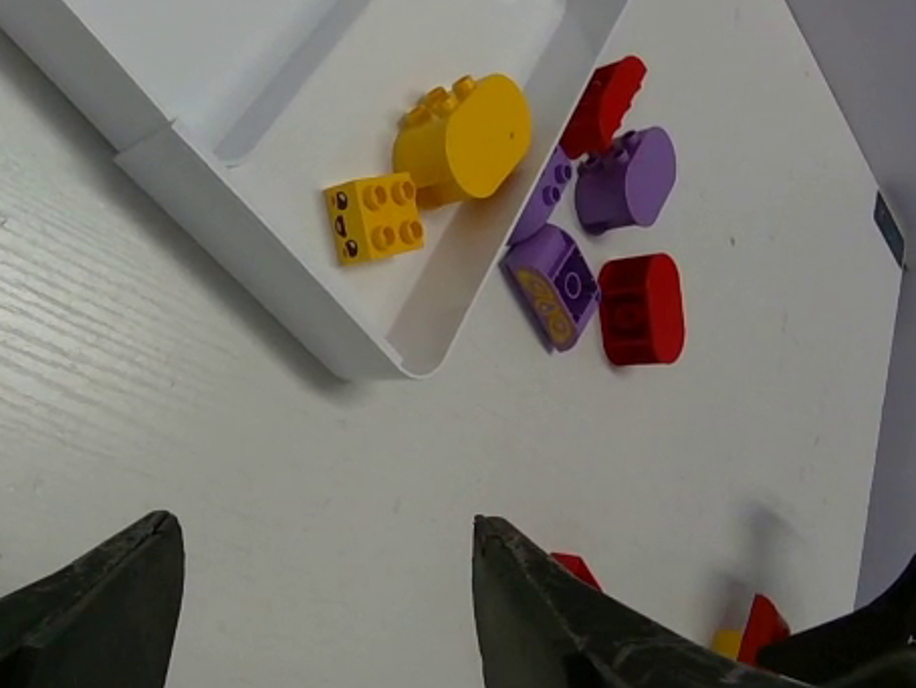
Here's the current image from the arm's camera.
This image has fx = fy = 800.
**Question:** vertically in the picture, does the tray at 251,81 go down or up to reach the yellow lego at 376,222?
**Answer:** down

**Question:** To get the red lego at 604,103 over to the tray at 251,81, would it have to go right or left in the image?
**Answer:** left

**Question:** Is the gripper horizontally offset to the right of the yellow lego at 376,222? (Y/N)
**Answer:** N

**Question:** In the displayed image, does the red lego at 604,103 lie down or up relative to the yellow lego at 376,222?
**Answer:** up

